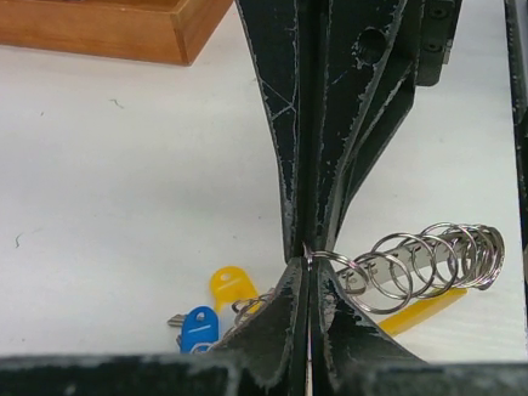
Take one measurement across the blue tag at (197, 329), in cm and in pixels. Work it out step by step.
True span ≈ 1.9 cm
Edges: (181, 329), (219, 329)
Apparent span = 219 − 181 = 38 px
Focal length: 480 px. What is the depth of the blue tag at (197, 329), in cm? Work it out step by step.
Distance from the camera = focal length × true span ÷ apparent span = 480 × 1.9 ÷ 38 = 24.0 cm
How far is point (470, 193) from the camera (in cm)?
31.0
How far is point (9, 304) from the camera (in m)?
0.266
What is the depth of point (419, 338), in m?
0.248
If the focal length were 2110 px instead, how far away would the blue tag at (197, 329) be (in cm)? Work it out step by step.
Distance from the camera = focal length × true span ÷ apparent span = 2110 × 1.9 ÷ 38 = 105.5 cm
